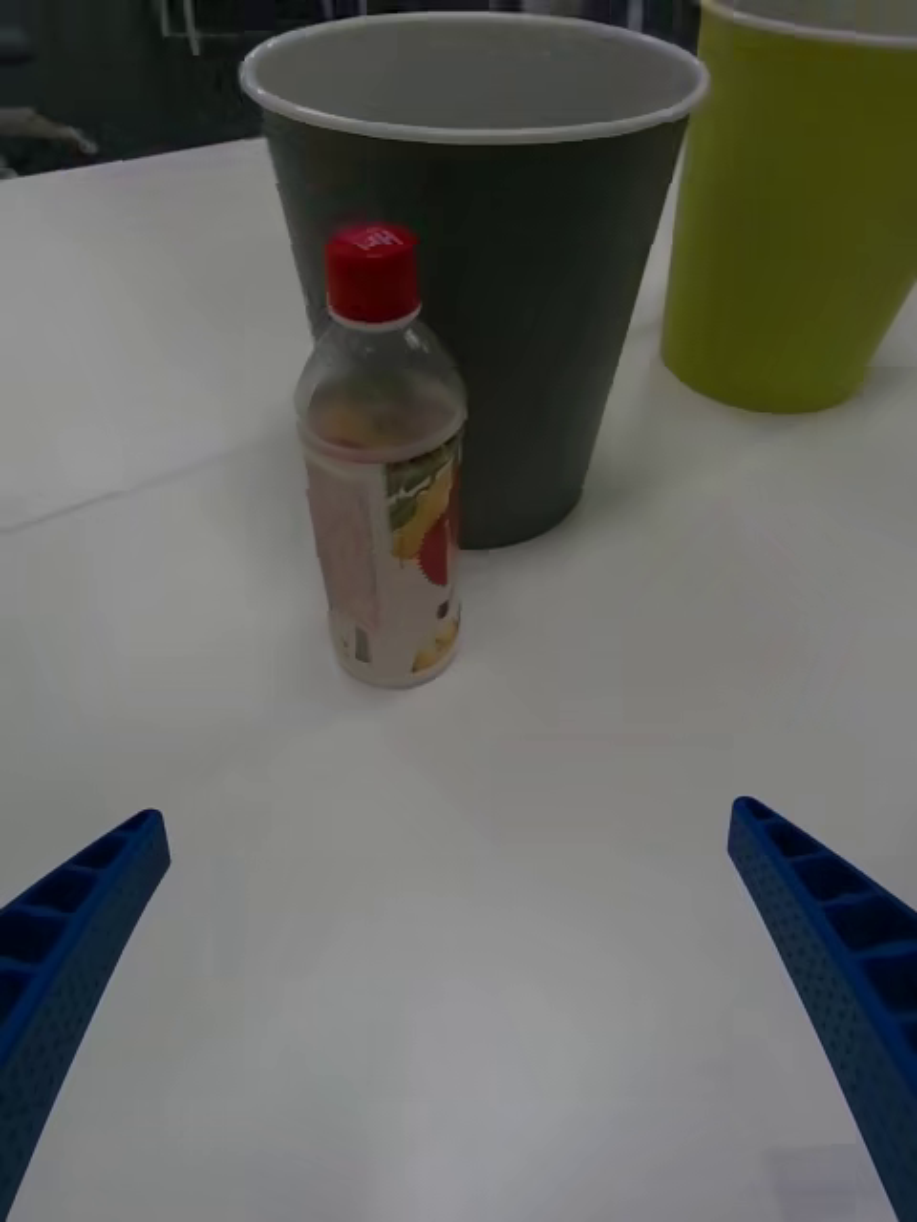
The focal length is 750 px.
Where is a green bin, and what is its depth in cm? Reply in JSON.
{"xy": [803, 210], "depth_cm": 44.4}
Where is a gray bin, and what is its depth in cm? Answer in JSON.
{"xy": [470, 247], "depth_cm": 30.2}
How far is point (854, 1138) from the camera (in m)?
0.262
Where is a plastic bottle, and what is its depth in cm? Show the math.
Position in the image: (384, 485)
Opposite edges: (304, 457), (459, 457)
Size in the image = 459 − 304 = 155 px
True size ≈ 6.2 cm
Distance from the camera = focal length × true size ÷ size in the image = 750 × 6.2 ÷ 155 = 30.0 cm
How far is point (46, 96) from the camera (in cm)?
307.2
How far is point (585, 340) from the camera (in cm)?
35.5
